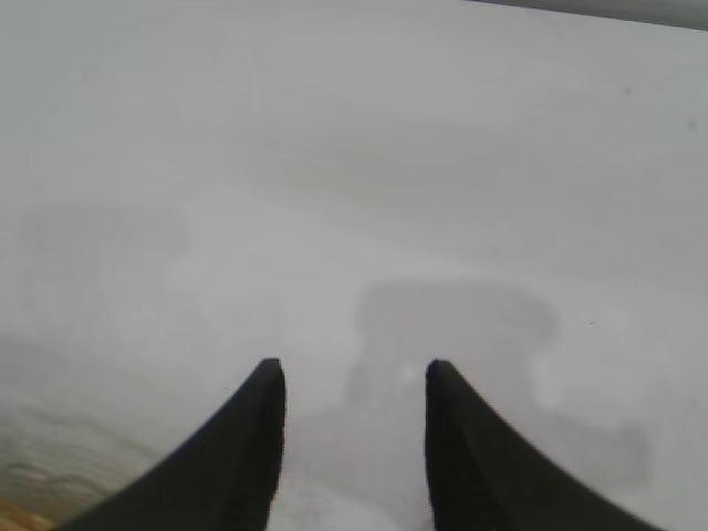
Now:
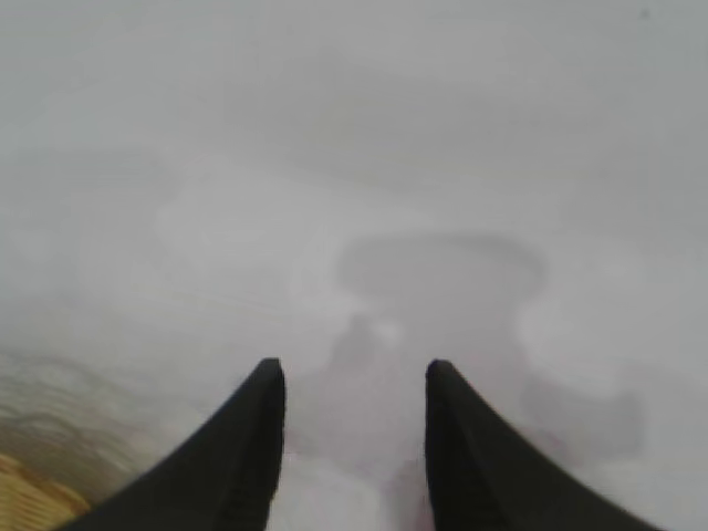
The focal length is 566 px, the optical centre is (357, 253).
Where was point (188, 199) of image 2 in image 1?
[220, 270]
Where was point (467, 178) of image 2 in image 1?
[479, 247]
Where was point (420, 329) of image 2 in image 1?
hidden
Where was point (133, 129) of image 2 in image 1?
[170, 207]
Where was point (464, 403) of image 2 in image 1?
on the gripper
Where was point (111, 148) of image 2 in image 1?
[150, 225]
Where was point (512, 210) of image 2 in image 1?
[523, 277]
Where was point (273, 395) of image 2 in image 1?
on the gripper
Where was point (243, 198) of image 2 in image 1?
[271, 268]
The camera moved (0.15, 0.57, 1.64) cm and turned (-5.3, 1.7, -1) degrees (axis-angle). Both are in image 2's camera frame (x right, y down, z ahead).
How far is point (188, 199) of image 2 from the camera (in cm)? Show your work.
Match in image 1: (220, 270)
Lens distortion: small
Corrected for the turn = (220, 270) rotated by (5.3, -1.7, 1) degrees = (202, 215)
Disparity in y = 215 − 199 = 16 px
Pixels from centre = 215 − 253 = -38 px
Depth = (focal length × move down − pixels from centre × move ahead) ÷ disparity = (566 × 0.57 − (-38) × 1.64) ÷ 16 = (322.62 − (-62.32)) ÷ 16 = 384.94 ÷ 16 = 24.1 cm
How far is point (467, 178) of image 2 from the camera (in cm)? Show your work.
Match in image 1: (479, 247)
Lens distortion: small
Corrected for the turn = (479, 247) rotated by (5.3, -1.7, 1) degrees = (463, 197)
Disparity in y = 197 − 178 = 19 px
Pixels from centre = 197 − 253 = -56 px
Depth = (focal length × move down − pixels from centre × move ahead) ÷ disparity = (566 × 0.57 − (-56) × 1.64) ÷ 19 = (322.62 − (-91.84)) ÷ 19 = 414.46 ÷ 19 = 21.8 cm
